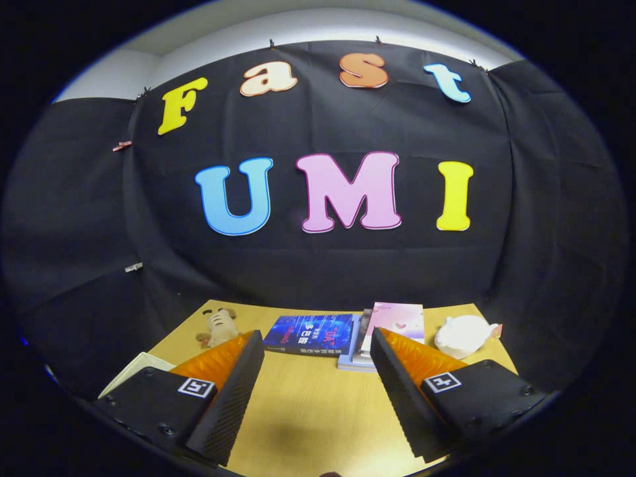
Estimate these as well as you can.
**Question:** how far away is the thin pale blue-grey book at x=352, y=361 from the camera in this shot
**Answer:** 45.6 centimetres.

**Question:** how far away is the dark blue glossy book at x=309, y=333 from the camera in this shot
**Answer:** 56.0 centimetres.

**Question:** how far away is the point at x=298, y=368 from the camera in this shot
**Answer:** 46.8 centimetres.

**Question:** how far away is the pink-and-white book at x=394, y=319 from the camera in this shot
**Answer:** 53.3 centimetres.

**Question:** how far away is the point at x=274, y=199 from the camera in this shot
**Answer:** 77.3 centimetres.

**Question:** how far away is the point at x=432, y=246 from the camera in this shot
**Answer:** 74.2 centimetres.

